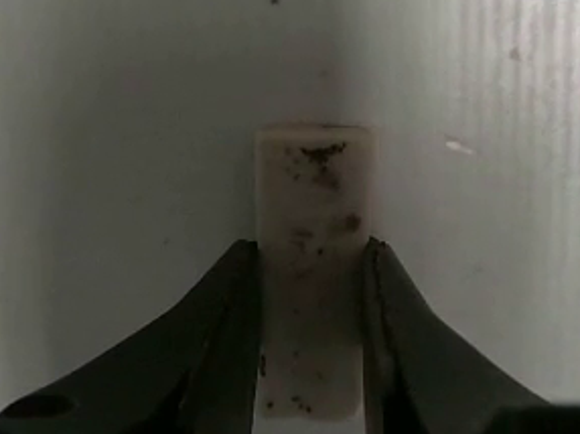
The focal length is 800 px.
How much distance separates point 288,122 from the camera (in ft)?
0.485

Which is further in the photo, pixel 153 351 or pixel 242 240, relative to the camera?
pixel 242 240

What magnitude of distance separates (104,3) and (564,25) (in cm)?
8.3

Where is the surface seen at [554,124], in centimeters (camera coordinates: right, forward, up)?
(4.9, 14.2, 1.7)

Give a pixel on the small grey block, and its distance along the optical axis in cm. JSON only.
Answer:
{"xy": [313, 191], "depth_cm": 13.9}

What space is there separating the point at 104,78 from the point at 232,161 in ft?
0.092

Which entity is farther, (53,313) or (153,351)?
(53,313)

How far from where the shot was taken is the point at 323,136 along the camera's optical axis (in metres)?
0.137

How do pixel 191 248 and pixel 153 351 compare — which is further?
pixel 191 248

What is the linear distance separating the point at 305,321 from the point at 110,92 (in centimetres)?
5.6

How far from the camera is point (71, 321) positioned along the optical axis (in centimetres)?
16.5

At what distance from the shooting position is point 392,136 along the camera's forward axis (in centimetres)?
14.6

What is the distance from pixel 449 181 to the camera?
0.485 feet

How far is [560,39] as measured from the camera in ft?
0.453

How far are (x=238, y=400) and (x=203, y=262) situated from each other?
43 mm

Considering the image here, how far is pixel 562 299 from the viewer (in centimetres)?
15.2

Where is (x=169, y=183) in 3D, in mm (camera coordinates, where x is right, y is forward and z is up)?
(-23, 154, 7)

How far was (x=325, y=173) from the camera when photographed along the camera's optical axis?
0.453 feet
